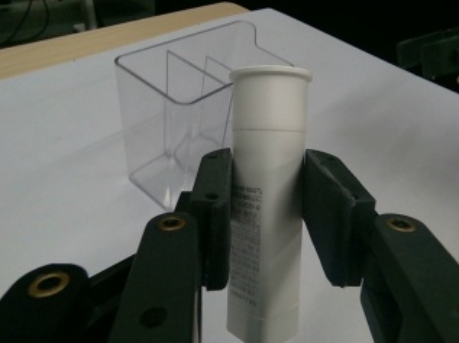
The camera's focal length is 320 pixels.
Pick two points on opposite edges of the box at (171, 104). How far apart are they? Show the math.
Physical size: about 14.5 cm
Endpoints: (126, 154), (246, 21)
Size in the image = sqrt((246 - 126)^2 + (154 - 21)^2) = 179 px
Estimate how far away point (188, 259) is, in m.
0.060
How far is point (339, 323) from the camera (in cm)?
20.4
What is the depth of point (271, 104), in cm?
9.0
